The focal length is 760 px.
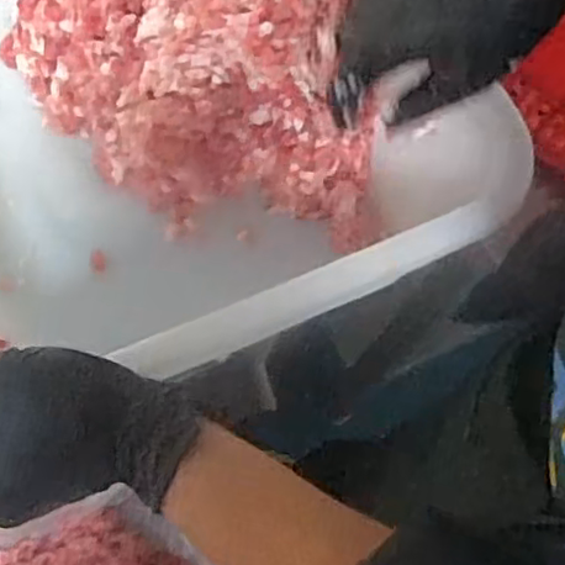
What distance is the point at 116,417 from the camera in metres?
0.313

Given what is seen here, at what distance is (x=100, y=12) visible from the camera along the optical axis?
0.491 metres

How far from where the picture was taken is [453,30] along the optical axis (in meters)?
0.360

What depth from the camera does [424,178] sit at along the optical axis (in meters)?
0.469

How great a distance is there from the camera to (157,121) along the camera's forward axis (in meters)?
0.469

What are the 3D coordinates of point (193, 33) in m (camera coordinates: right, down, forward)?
(-0.055, -0.149, 0.454)

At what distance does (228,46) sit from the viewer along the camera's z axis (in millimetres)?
454

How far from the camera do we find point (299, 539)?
11.17 inches

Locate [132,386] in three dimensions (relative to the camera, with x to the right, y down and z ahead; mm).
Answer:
(-65, 45, 322)

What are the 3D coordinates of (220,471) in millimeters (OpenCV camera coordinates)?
(-26, 74, 298)

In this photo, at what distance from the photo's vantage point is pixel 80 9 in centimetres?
49.4

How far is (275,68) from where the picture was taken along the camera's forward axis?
1.521 ft
